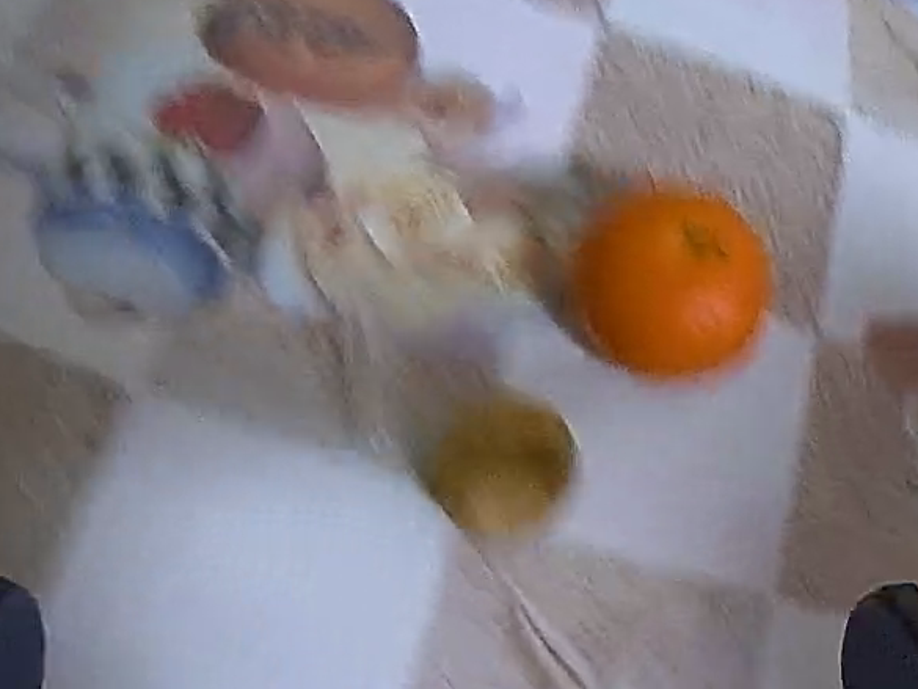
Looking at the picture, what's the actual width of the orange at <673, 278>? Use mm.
About 38 mm, judging by the image.
